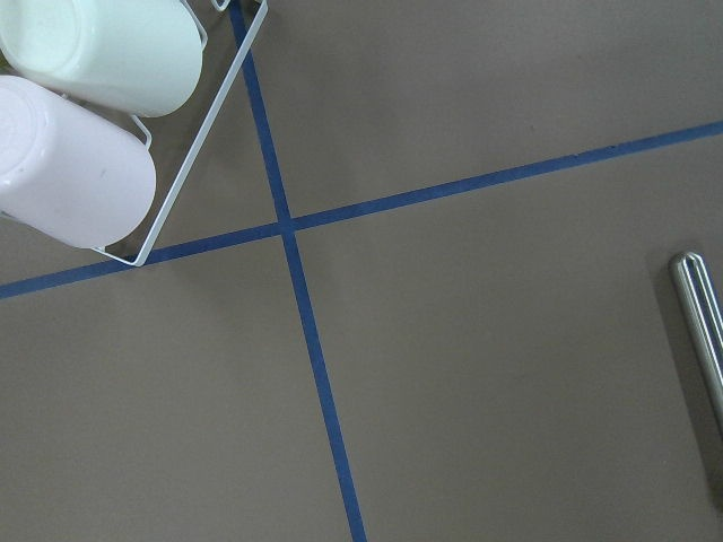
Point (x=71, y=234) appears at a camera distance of 28.4 centimetres.
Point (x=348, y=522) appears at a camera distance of 38.2 centimetres.
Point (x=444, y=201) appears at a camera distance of 40.4 centimetres.
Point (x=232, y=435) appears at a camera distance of 38.2 centimetres.
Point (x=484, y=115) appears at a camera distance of 41.1 centimetres.
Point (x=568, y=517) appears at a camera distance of 39.1 centimetres.
